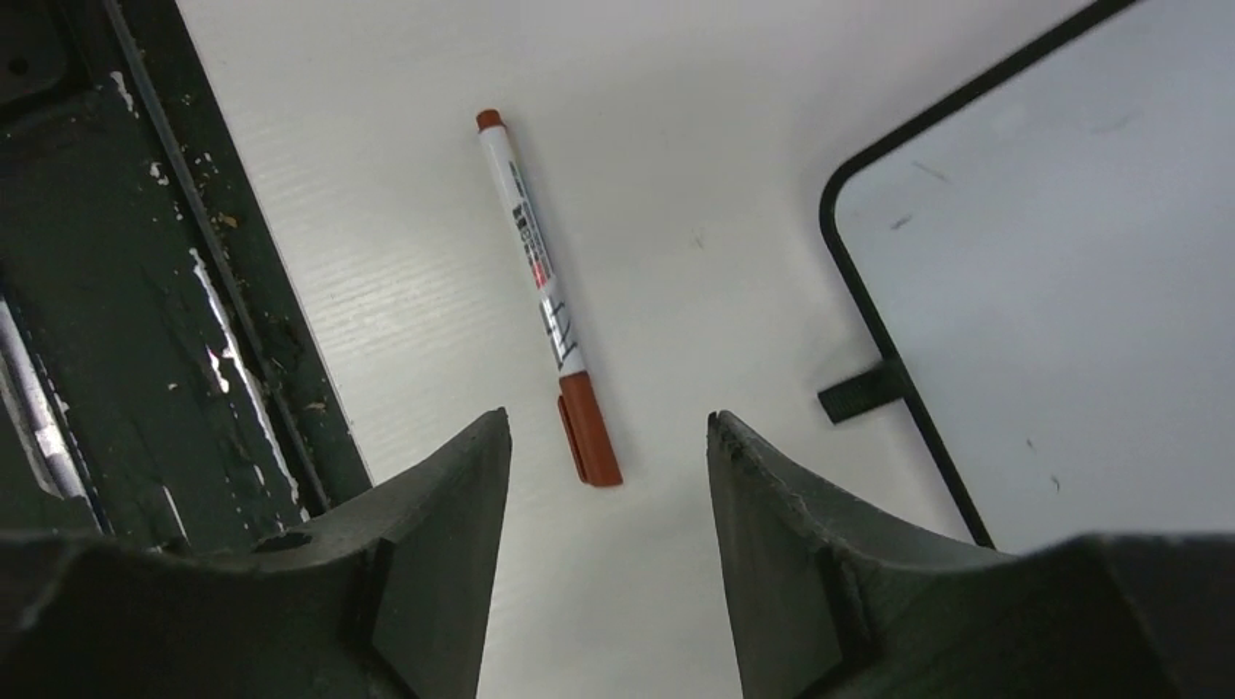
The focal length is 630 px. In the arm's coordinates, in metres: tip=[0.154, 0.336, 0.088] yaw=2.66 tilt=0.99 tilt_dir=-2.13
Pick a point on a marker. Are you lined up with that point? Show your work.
Marker: at (577, 401)
Where the gripper would land if lowered straight down: (587, 420)
Offset right in the picture ≈ -0.004 m
Offset up in the picture ≈ 0.007 m
Picture right, in the arm's axes = (cos(yaw), sin(yaw)) = (cos(2.66), sin(2.66)) = (-0.886, 0.463)
Picture up, in the arm's axes = (-sin(yaw), cos(yaw)) = (-0.463, -0.886)
Move = offset right · picture right + offset up · picture up = -0.004 · (-0.886, 0.463) + 0.007 · (-0.463, -0.886) = (0.000, -0.008) m
New position = tip + move = (0.154, 0.336) + (0.000, -0.008) = (0.154, 0.328) m
Length of the move = √(0.000² + (-0.008)²) = 0.008 m
Lined up (within 0.02 m)? 0.008 < 0.02, so yes
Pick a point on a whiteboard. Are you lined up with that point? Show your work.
Whiteboard: at (1036, 232)
Where the gripper would land if lowered straight down: (587, 420)
Offset right in the picture ≈ 0.123 m
Offset up in the picture ≈ 0.053 m
Picture right, in the arm's axes = (cos(yaw), sin(yaw)) = (cos(2.66), sin(2.66)) = (-0.886, 0.463)
Picture up, in the arm's axes = (-sin(yaw), cos(yaw)) = (-0.463, -0.886)
Move = offset right · picture right + offset up · picture up = 0.123 · (-0.886, 0.463) + 0.053 · (-0.463, -0.886) = (-0.134, 0.010) m
New position = tip + move = (0.154, 0.336) + (-0.134, 0.010) = (0.020, 0.346) m
Length of the move = √((-0.134)² + 0.010²) = 0.134 m
Lined up (within 0.02 m)? 0.134 ≥ 0.02, so no
